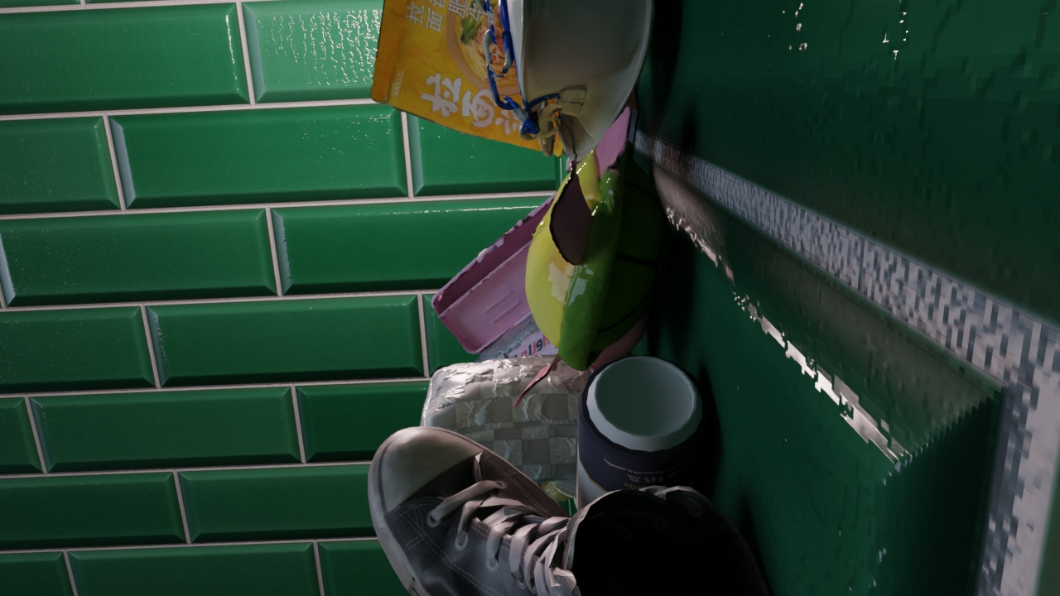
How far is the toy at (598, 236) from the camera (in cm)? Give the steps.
Edges: (627, 106), (515, 404)
Actual size: about 19.8 cm
Size in pixels = sqrt((627 - 515)^2 + (404 - 106)^2) = 318 px
Focal length: about 760 px
Depth = focal length * actual size / size in pixels = 760 * 19.8 / 318 = 47.3 cm
